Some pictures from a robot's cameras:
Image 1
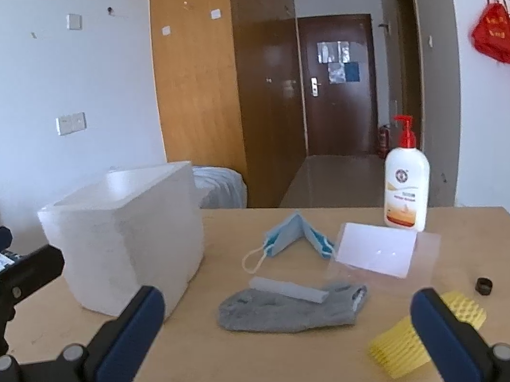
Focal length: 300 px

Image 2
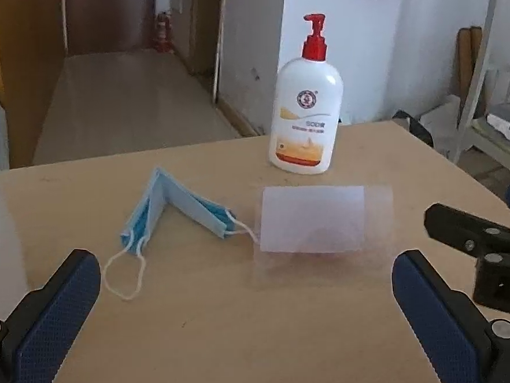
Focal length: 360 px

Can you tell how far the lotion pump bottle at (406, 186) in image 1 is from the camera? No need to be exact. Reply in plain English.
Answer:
18 inches.
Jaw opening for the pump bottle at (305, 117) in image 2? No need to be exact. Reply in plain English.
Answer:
It measures about 3 inches.
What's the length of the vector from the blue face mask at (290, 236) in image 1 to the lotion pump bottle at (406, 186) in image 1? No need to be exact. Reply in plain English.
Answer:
My estimate is 8 inches.
